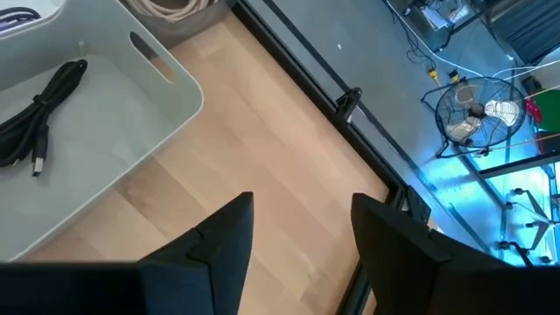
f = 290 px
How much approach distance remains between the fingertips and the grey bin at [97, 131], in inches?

6.7

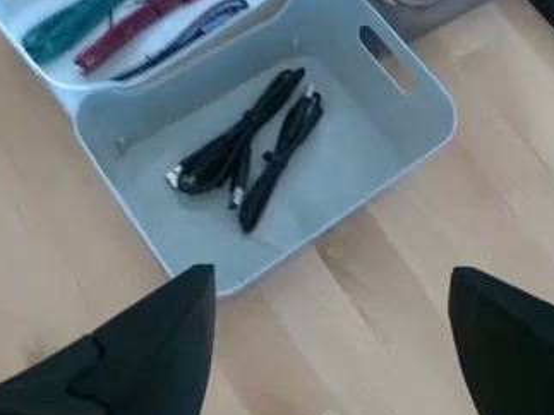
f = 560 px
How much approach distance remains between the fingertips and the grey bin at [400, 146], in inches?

11.4

